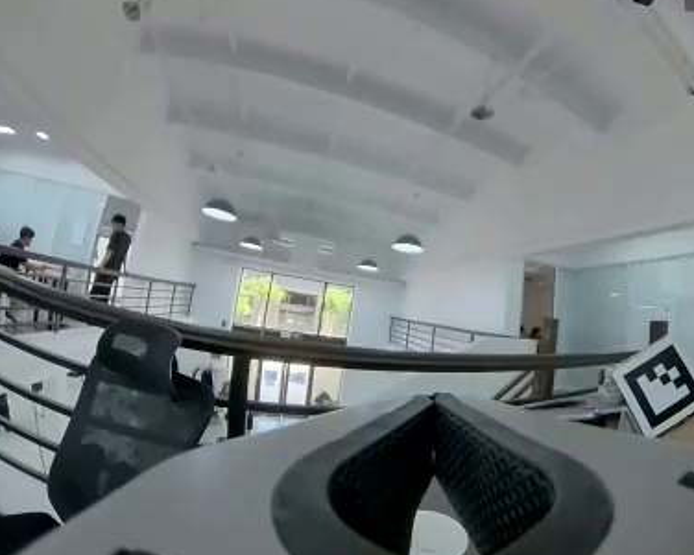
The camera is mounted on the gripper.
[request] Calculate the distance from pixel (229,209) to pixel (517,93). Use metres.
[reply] 4.247m.
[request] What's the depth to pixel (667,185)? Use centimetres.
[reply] 144.7cm.
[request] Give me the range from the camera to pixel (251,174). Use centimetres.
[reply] 574.9cm.
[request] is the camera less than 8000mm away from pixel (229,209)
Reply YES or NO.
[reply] YES.
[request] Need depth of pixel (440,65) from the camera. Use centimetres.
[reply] 248.4cm.
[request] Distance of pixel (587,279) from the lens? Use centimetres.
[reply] 388.6cm.
